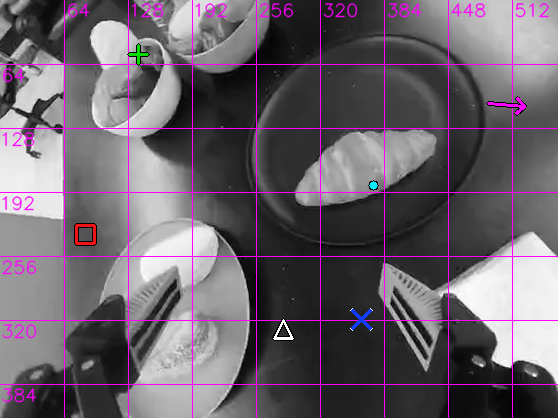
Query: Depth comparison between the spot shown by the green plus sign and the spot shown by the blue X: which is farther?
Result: spot shown by the green plus sign
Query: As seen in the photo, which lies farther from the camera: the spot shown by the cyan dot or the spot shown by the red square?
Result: spot shown by the red square
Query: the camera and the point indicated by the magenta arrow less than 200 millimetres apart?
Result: no
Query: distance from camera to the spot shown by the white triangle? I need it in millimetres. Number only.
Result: 268
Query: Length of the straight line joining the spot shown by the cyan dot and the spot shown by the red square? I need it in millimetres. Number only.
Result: 484
